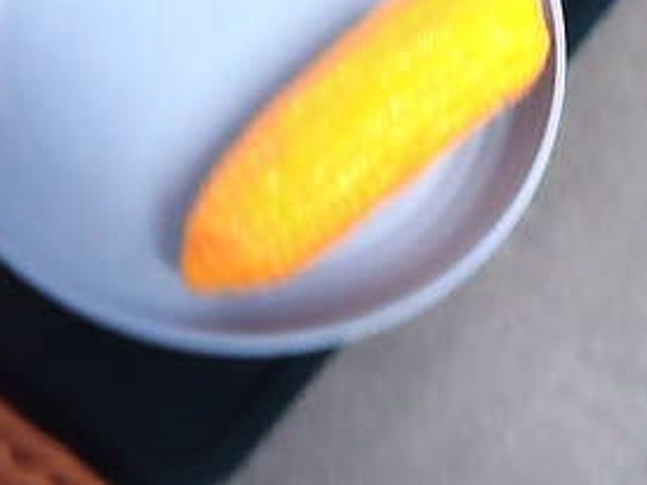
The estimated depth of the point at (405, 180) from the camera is 337 mm.
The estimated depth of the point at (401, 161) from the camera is 329 mm.
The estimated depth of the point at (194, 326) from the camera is 323 mm.
